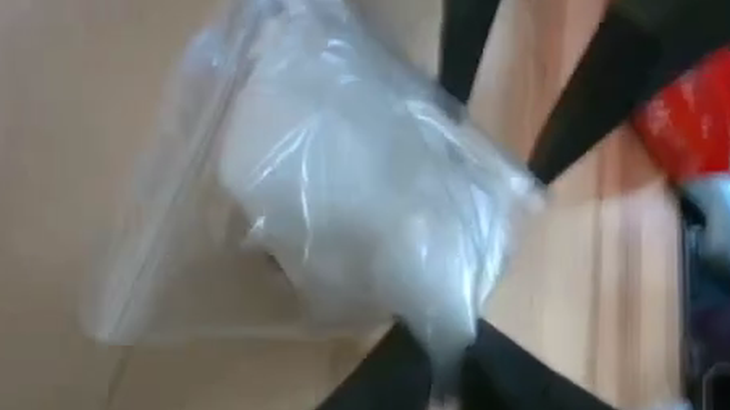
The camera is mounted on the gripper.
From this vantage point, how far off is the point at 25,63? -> 3.5 inches
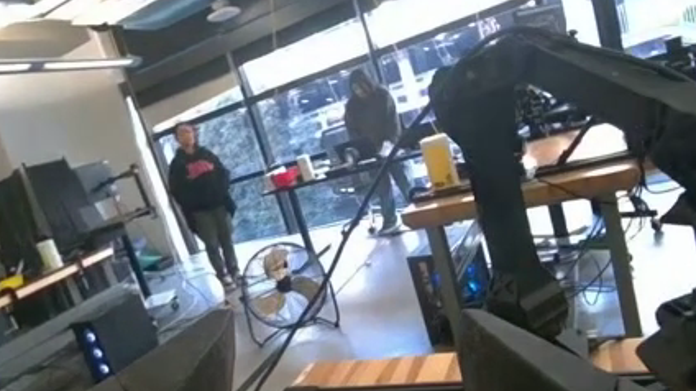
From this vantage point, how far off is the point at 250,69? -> 200.5 inches
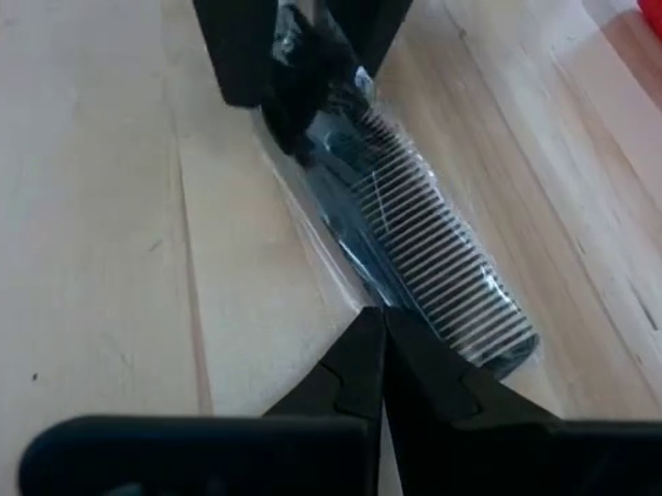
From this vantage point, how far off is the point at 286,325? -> 3.7 inches
